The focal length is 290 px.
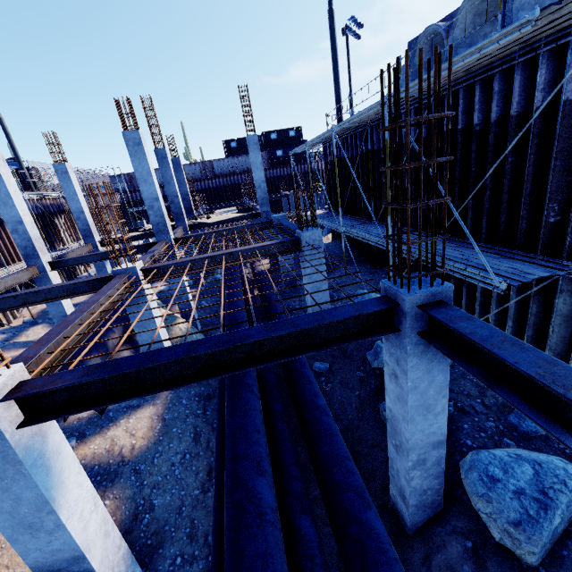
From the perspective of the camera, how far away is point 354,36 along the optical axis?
28891 mm

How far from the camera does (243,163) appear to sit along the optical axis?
39.0 m

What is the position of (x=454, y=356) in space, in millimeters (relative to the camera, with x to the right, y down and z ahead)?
(1736, 723, 2947)

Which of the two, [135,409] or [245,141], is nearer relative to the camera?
[135,409]

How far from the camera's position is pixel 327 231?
22.2m

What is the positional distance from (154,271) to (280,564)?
6.58 meters

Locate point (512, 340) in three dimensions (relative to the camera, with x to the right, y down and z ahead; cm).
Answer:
(196, 48, 248)

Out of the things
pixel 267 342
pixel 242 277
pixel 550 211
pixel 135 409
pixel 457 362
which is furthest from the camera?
pixel 242 277

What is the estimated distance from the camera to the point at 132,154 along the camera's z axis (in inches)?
425

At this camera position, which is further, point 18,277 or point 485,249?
point 18,277

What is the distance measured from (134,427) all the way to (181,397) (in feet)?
4.52

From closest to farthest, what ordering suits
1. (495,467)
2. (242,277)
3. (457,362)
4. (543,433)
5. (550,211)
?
(457,362), (495,467), (543,433), (550,211), (242,277)

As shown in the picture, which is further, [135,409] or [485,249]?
[135,409]

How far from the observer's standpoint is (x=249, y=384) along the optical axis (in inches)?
224

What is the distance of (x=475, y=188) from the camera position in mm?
7355

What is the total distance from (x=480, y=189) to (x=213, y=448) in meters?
9.42

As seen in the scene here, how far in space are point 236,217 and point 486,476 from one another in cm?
1611

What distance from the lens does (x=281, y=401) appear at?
243 inches

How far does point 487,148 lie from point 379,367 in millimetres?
6054

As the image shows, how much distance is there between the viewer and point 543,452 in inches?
191

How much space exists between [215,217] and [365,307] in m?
16.1

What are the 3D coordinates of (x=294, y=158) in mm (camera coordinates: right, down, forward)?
(1253, -18801, 42219)

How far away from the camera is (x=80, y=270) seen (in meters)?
24.6
